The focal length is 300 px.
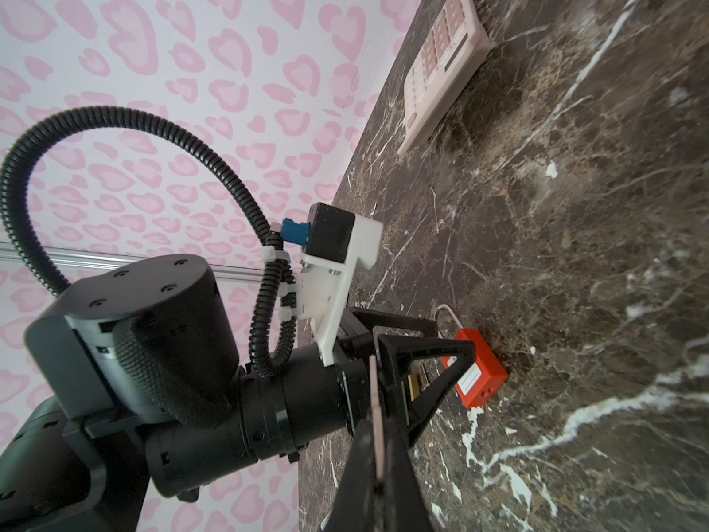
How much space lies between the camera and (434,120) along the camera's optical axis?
1.032ft

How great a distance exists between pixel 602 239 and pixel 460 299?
0.126 meters

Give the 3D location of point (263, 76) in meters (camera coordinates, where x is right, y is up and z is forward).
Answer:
(-0.151, 0.299, 0.517)

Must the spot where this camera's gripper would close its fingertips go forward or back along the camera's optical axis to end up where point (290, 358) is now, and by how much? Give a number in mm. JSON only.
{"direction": "forward", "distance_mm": 98}

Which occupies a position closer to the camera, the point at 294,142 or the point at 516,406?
the point at 516,406

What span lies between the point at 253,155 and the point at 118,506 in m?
0.600

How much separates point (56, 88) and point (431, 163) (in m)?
0.619

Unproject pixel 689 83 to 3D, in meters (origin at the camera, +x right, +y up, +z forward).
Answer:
(0.168, 0.086, 0.137)

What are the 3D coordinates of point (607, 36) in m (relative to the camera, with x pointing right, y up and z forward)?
(0.159, 0.135, 0.175)

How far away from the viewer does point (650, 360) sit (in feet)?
0.461

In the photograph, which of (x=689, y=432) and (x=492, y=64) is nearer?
(x=689, y=432)

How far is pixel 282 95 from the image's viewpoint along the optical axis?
0.544 m

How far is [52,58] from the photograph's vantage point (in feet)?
1.599

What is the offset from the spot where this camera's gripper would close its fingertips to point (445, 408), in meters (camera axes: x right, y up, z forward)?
(0.082, -0.077, 0.186)

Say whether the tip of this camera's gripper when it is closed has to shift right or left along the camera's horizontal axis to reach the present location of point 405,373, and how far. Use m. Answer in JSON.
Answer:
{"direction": "right", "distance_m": 0.025}

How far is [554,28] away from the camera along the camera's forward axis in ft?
0.690

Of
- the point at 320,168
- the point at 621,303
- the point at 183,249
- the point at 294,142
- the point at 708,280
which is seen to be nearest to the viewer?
the point at 708,280

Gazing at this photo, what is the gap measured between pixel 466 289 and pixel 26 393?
0.973 metres

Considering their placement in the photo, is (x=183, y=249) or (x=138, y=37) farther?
(x=183, y=249)

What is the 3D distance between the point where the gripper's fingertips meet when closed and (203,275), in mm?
105

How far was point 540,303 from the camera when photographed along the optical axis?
0.656 ft

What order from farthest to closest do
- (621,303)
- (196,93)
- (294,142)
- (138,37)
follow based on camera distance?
(294,142) > (196,93) > (138,37) > (621,303)

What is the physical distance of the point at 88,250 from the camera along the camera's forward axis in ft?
2.828

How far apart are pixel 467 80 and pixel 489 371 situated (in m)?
0.251

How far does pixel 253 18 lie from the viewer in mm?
450

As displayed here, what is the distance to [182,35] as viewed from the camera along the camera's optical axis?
0.466 m

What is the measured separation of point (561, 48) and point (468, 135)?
0.310 feet
